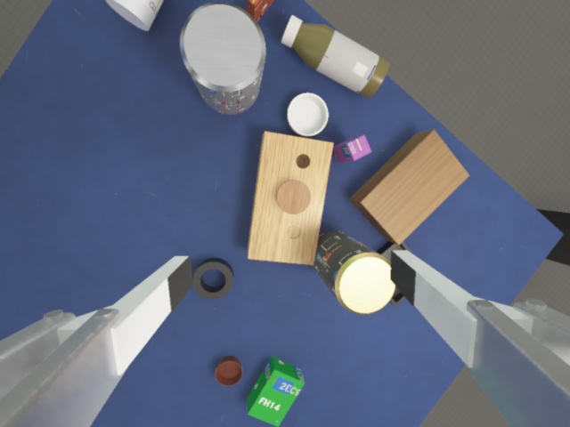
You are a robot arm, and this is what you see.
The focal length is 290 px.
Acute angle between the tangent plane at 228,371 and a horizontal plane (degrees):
0
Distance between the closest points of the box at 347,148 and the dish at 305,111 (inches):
1.1
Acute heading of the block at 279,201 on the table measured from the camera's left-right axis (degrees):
82
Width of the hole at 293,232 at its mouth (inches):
0.7
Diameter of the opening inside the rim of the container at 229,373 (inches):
1.4
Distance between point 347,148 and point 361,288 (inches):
6.2
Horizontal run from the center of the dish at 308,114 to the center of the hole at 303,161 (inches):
2.3
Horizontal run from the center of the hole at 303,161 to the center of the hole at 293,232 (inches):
3.4
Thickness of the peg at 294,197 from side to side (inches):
1.6
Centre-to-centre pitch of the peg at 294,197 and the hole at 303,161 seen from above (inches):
1.7
